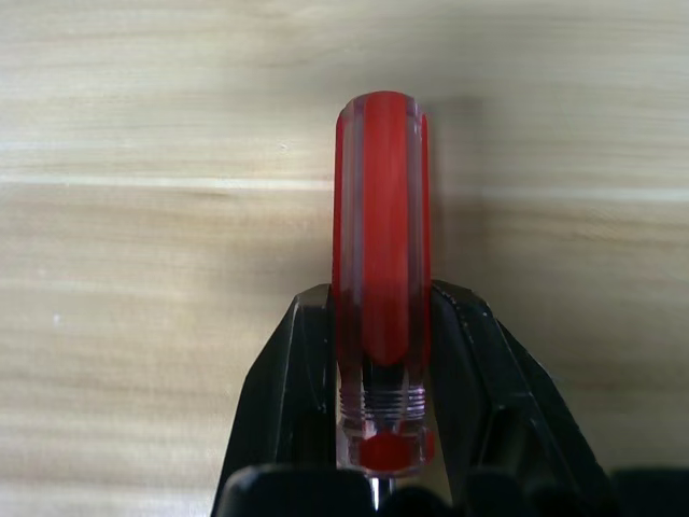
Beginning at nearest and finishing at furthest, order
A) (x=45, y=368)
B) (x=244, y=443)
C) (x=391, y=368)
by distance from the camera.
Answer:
(x=244, y=443)
(x=391, y=368)
(x=45, y=368)

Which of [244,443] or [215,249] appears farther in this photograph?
[215,249]

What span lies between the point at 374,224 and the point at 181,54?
8.9 cm

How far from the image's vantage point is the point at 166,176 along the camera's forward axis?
12.5 cm

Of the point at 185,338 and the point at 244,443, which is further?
the point at 185,338

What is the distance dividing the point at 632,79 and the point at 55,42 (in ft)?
0.587

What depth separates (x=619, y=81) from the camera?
0.124m

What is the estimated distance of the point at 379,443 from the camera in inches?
3.50

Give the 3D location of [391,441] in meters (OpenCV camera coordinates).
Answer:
(0.010, 0.038, 0.089)

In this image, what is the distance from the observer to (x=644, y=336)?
4.20 inches

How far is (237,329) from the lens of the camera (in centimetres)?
11.5

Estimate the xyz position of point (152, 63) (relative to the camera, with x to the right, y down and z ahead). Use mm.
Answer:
(-60, -62, 131)

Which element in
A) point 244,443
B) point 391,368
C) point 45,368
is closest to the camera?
point 244,443

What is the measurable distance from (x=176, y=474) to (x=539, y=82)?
0.484ft

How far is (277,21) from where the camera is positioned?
0.436ft

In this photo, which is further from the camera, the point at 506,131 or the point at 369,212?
the point at 506,131

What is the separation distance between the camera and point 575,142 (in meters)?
0.120

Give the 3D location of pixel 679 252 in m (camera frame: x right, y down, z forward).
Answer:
(0.090, -0.002, 0.112)

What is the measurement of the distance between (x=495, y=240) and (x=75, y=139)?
0.127 metres

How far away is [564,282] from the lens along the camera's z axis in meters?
0.110

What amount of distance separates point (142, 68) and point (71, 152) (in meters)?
0.034

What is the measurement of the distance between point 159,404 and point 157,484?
1.9 cm

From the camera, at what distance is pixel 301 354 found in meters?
0.072
